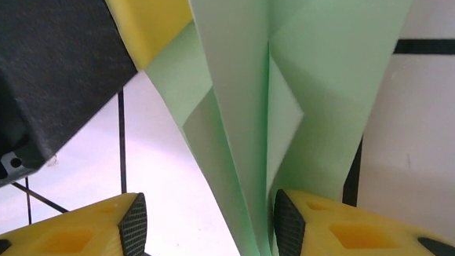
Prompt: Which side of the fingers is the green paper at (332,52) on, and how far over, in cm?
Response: Roughly 3.4 cm to the right for the green paper at (332,52).

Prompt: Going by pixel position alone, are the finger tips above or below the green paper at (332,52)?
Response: The finger tips appear below the green paper at (332,52) in the picture.

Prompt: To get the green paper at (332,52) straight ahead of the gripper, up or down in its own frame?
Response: To aim directly at the green paper at (332,52), the end effector must shift, in its own frame, up.

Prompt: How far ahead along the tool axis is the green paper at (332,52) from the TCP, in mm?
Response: Around 14 mm forward.

